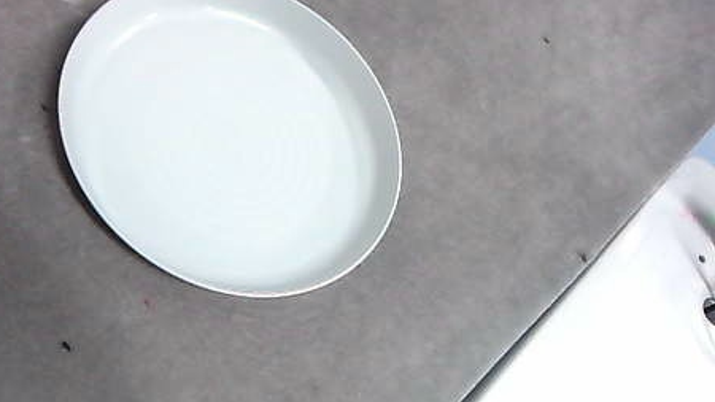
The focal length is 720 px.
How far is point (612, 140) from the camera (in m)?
0.50
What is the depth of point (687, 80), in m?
0.55
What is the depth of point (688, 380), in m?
0.46
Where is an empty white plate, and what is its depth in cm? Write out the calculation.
Position in the image: (229, 131)
Edges: (78, 34), (382, 237)
Size in the image = √((382 − 78)² + (237 − 34)²) = 366 px
Physical size ≈ 18.9 cm
Distance = focal length × physical size / size in the image = 720 × 18.9 / 366 = 37.2 cm
